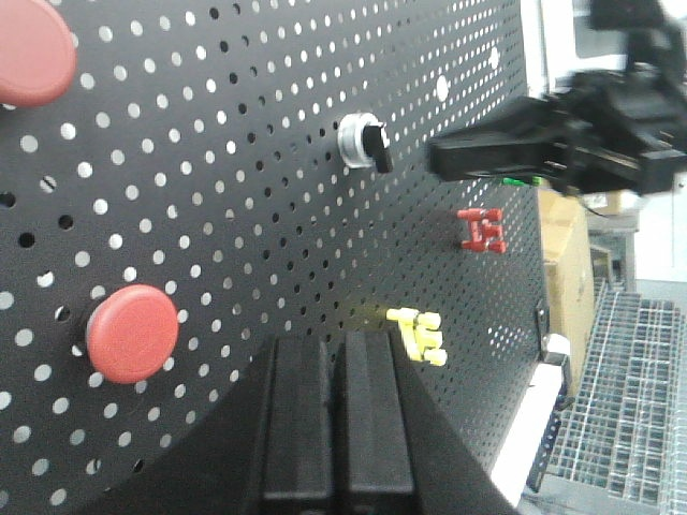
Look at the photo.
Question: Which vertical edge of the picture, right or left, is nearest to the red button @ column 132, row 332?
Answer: Left

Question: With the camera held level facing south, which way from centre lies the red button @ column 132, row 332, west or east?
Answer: East

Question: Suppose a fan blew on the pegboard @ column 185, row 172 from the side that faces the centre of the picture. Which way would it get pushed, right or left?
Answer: Left

